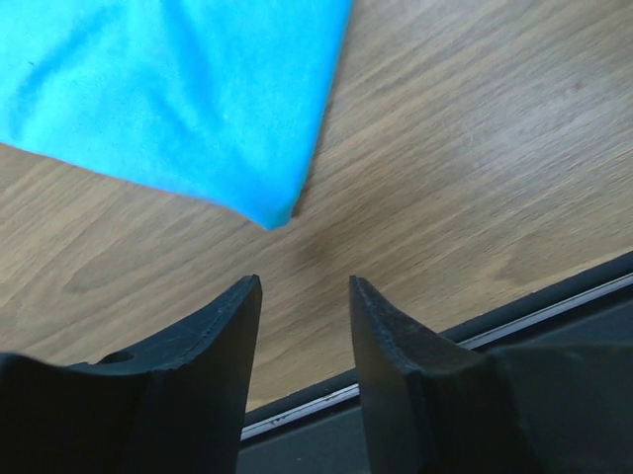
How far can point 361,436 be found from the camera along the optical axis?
210 mm

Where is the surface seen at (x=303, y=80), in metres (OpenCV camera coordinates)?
(-0.006, -0.063, 0.149)

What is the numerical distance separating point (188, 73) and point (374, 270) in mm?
114

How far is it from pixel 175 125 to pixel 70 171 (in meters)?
0.067

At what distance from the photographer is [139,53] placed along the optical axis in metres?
0.150

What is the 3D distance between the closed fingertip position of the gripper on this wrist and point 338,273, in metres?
0.036

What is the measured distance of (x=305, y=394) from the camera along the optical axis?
20.9 centimetres

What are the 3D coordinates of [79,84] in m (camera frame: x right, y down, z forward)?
(-0.098, -0.065, 0.156)

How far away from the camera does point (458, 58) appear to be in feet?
0.482

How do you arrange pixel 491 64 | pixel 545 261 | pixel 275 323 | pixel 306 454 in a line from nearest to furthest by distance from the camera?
pixel 491 64 < pixel 545 261 < pixel 275 323 < pixel 306 454

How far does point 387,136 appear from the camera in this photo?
0.523 ft

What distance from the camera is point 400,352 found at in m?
0.077

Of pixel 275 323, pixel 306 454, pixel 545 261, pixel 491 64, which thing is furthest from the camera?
pixel 306 454

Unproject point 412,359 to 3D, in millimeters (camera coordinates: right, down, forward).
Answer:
(17, 22, 72)

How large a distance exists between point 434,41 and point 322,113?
0.050m

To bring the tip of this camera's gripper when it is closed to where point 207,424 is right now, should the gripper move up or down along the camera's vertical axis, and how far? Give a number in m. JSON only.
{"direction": "down", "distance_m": 0.020}

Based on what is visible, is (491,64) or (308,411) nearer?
(491,64)

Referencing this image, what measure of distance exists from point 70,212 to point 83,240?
0.015 metres

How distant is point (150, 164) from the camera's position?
161mm

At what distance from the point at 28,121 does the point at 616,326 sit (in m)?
0.275

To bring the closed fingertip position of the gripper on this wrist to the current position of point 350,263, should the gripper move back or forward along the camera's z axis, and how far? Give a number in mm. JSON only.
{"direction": "forward", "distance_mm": 30}

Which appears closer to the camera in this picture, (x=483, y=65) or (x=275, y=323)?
(x=483, y=65)

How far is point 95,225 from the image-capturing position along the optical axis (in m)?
0.190

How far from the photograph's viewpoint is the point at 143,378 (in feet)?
0.171

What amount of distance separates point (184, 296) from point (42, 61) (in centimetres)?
11.8

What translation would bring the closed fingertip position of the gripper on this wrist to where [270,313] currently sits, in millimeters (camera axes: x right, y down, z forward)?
(-19, 19, 45)

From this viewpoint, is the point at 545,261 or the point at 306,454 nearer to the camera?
the point at 545,261
